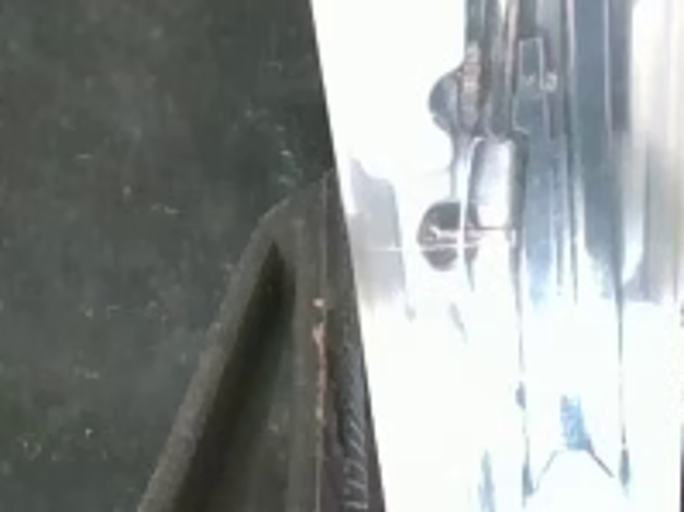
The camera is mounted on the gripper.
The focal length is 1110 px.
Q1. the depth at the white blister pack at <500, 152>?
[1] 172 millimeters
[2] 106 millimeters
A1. 2

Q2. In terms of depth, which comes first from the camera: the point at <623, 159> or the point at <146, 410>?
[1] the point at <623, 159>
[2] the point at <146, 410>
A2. 1

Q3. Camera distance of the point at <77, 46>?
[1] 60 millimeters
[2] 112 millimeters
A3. 2

